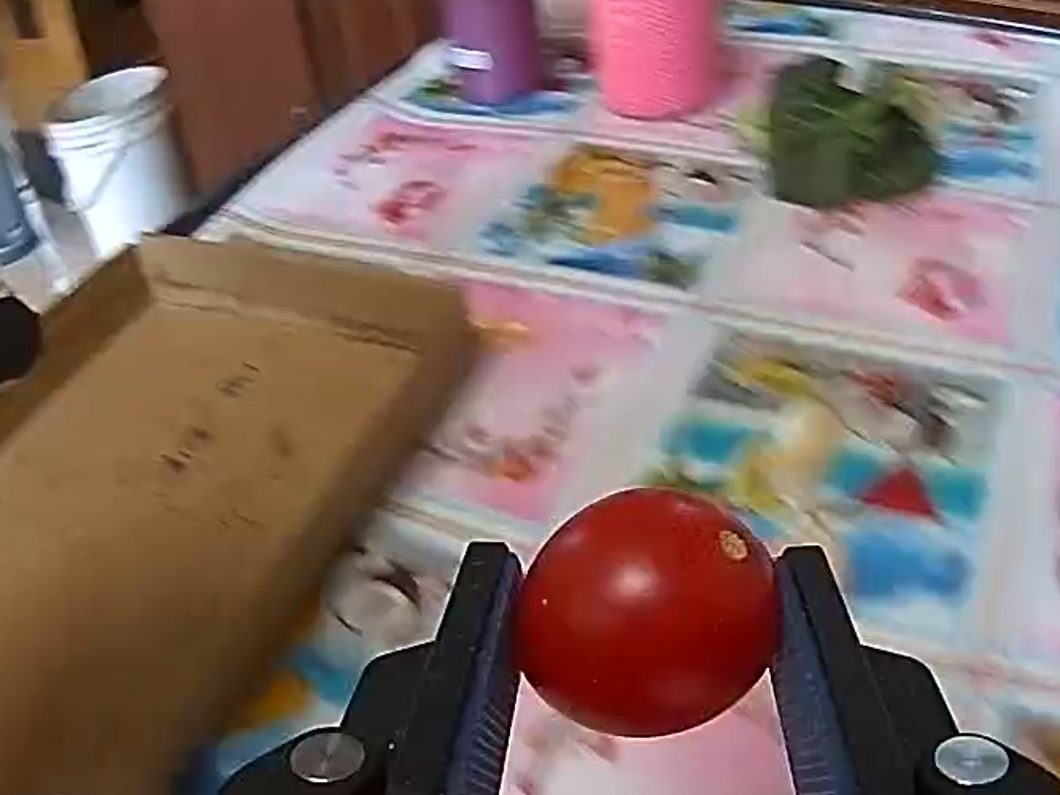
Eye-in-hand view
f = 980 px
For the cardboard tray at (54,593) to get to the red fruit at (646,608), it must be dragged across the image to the right.
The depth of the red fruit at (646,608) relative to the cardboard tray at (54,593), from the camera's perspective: closer.
